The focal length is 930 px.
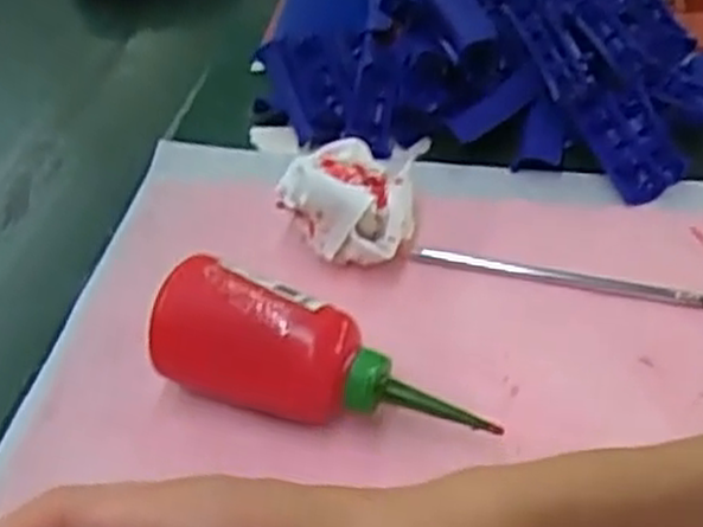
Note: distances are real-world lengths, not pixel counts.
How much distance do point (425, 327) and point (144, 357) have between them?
14.8 cm

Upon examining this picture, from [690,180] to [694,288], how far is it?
0.317 feet

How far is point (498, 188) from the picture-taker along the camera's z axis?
0.594 m

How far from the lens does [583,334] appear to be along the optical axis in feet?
1.629

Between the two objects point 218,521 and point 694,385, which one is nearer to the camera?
point 218,521

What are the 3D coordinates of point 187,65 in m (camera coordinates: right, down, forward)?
(-0.135, -0.161, 0.783)

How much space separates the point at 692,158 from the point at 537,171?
95 mm

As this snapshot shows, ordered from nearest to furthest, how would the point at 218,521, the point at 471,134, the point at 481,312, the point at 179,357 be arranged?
the point at 218,521 < the point at 179,357 < the point at 481,312 < the point at 471,134

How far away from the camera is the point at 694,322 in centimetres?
50.2

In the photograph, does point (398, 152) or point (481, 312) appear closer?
point (481, 312)

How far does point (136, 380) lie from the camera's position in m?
0.464

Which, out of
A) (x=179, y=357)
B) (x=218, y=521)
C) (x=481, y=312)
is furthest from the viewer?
(x=481, y=312)

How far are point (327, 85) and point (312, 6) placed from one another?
0.580 ft

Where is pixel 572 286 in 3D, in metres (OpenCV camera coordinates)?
(0.122, 0.013, 0.523)

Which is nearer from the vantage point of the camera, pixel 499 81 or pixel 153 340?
pixel 153 340

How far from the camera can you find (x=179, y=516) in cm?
24.7

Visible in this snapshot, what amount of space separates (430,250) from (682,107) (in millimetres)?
204

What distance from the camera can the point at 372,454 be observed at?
443 mm

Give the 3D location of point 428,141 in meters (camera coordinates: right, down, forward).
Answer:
(0.049, -0.078, 0.621)

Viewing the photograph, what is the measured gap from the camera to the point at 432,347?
19.18 inches

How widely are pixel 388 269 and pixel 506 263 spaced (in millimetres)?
67

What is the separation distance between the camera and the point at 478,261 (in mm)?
534

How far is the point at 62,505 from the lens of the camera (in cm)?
24.7
